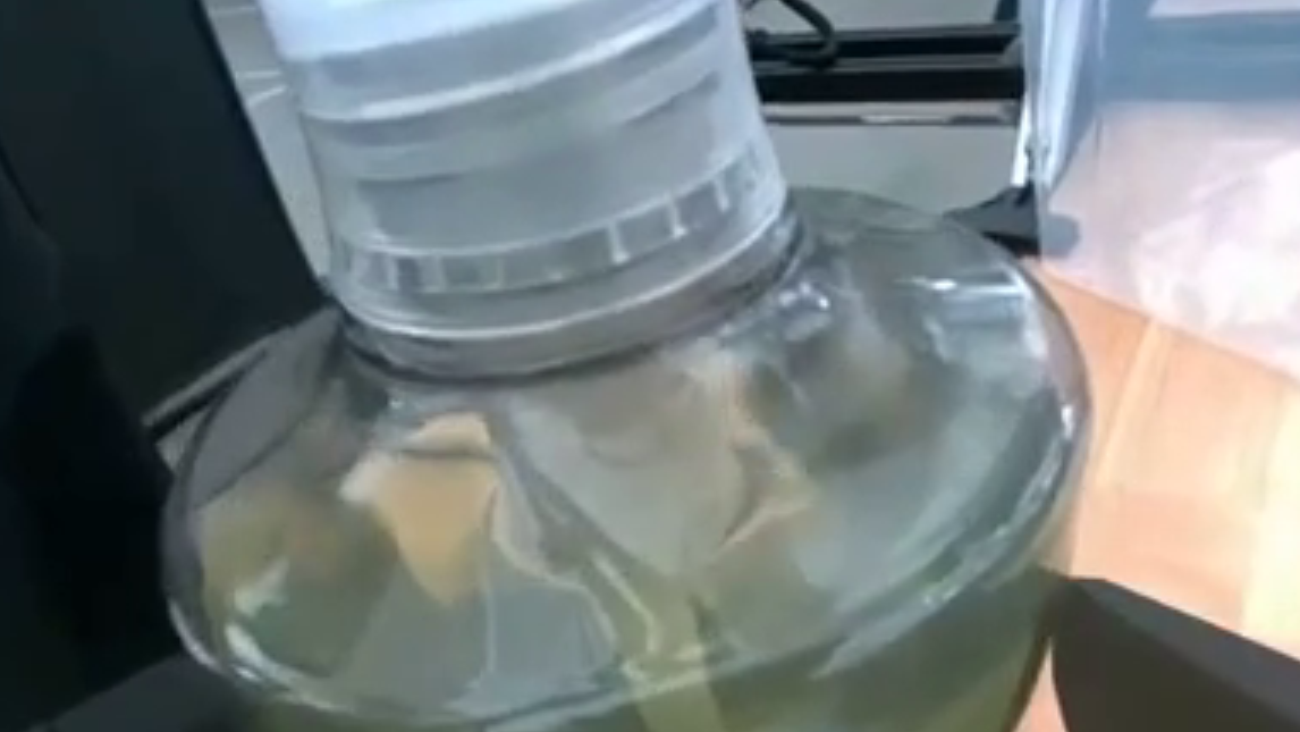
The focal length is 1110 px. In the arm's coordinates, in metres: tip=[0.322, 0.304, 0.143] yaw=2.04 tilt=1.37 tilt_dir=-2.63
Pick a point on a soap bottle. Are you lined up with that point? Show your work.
Soap bottle: at (617, 570)
Spot straight below the gripper: (713, 626)
Gap right in the picture: about -0.005 m
Gap up in the picture: about -0.018 m (as if seen from straight overhead; perspective puts the point's pixel above the landing spot)
Picture right, in the arm's axes = (cos(yaw), sin(yaw)) = (cos(2.04), sin(2.04)) = (-0.452, 0.892)
Picture up, in the arm's axes = (-sin(yaw), cos(yaw)) = (-0.892, -0.452)
Move = gap right * picture right + gap up * picture up = -0.005 * (-0.452, 0.892) + (-0.018) * (-0.892, -0.452) = (0.018, 0.004) m
Goal = tip + move = (0.322, 0.304) + (0.018, 0.004) = (0.340, 0.308) m
Length of the move = sqrt(0.018^2 + 0.004^2) = 0.018 m
Lined up (within 0.02 m)? 0.018 < 0.02, so yes
